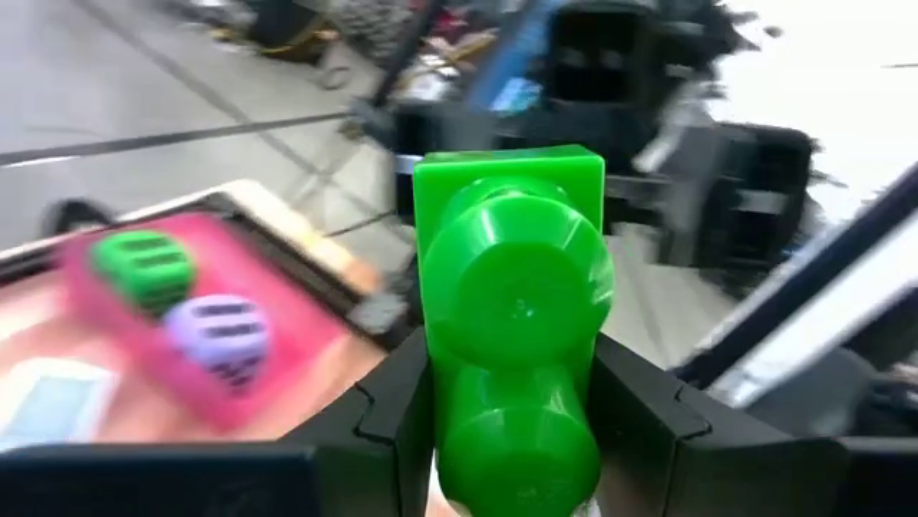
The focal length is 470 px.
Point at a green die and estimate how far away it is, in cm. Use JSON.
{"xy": [141, 260], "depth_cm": 47.5}
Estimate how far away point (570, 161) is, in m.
0.079
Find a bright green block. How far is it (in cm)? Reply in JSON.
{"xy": [514, 259], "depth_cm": 6.7}
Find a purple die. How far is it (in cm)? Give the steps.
Position in the image: (218, 323)
Edge pixels: (183, 303), (264, 362)
Size in the image = sqrt((264 - 183)^2 + (362 - 303)^2) = 100 px
Physical size: about 10.1 cm
Distance from the camera = focal length * physical size / size in the image = 470 * 10.1 / 100 = 47.5 cm
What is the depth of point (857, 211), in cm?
51.5
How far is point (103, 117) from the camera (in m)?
2.352
